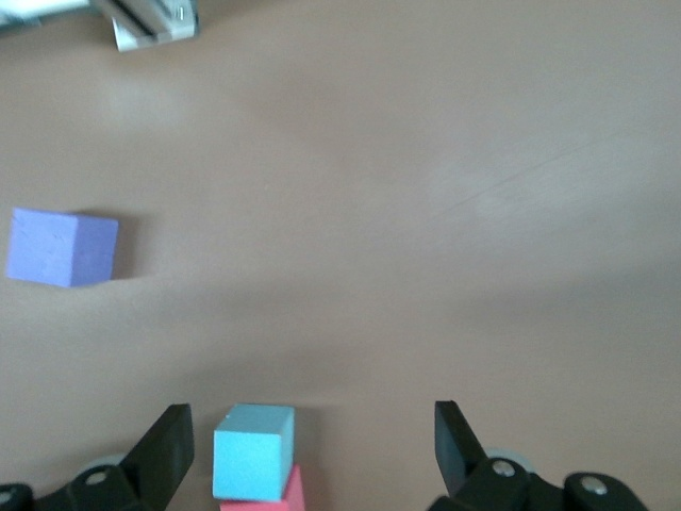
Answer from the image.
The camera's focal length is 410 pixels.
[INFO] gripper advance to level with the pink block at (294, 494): 19 centimetres.
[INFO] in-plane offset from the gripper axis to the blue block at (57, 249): Left: 23 centimetres / up: 4 centimetres.
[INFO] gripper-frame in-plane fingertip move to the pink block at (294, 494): Left: 3 centimetres / down: 18 centimetres.
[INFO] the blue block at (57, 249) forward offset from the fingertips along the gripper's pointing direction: 20 centimetres.
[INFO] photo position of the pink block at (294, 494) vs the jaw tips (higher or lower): Lower.
